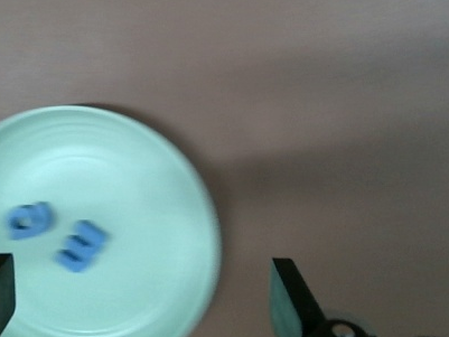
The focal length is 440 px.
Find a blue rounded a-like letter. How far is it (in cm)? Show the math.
Location: (28, 220)
Opposite edges: (7, 225), (52, 216)
Apparent size = sqrt((52 - 7)^2 + (225 - 216)^2) = 46 px
Real size: about 3.4 cm
Depth = focal length * real size / apparent size = 440 * 3.4 / 46 = 32.5 cm
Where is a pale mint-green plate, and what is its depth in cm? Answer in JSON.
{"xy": [146, 177], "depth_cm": 31.2}
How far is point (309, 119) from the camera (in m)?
0.313
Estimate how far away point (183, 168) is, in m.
0.294
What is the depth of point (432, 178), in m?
0.314
